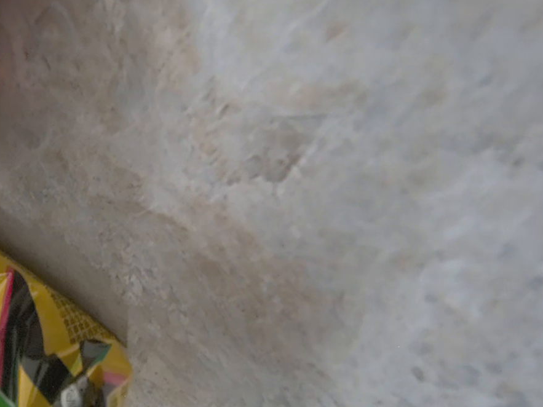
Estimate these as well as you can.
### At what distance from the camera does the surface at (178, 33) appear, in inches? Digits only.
2.5

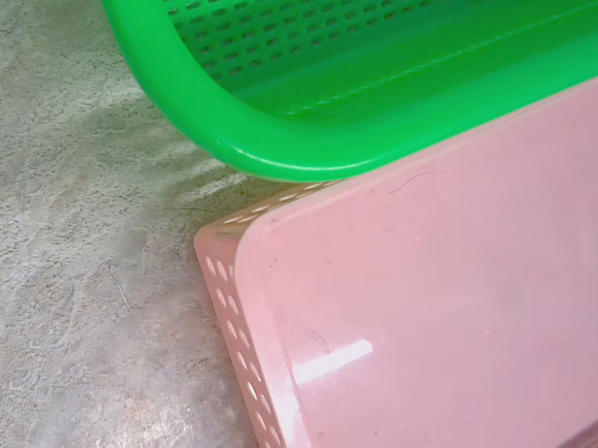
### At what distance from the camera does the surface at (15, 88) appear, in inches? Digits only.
7.4

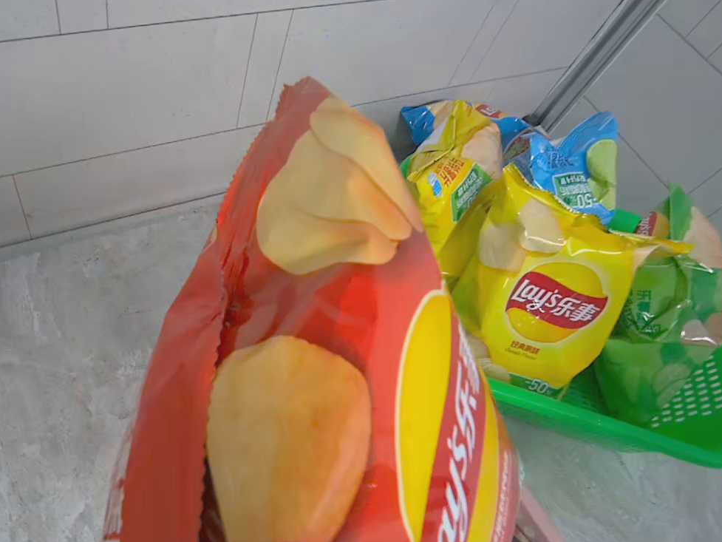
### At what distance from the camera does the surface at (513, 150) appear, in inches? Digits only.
20.8

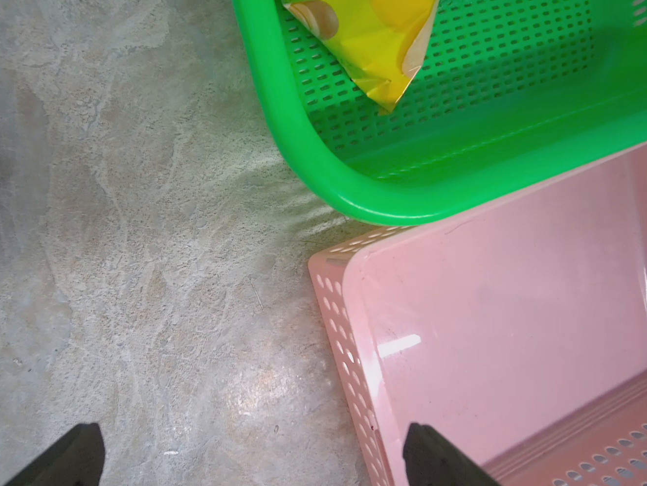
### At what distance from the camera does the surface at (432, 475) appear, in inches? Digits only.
3.4

